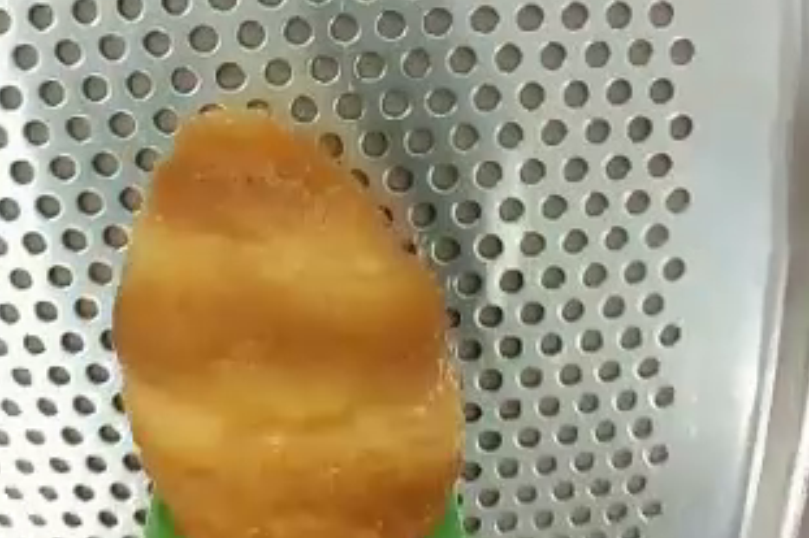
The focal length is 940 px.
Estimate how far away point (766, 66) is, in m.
0.157
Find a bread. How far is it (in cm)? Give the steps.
Pixel: (279, 323)
Endpoints: (161, 494), (458, 440)
Size in pixels = √((458 - 161)² + (494 - 440)²) = 302 px
True size ≈ 4.0 cm
Distance = focal length · true size / size in pixels = 940 · 4.0 / 302 = 12.5 cm
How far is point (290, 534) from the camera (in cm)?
11.3
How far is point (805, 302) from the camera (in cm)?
16.8
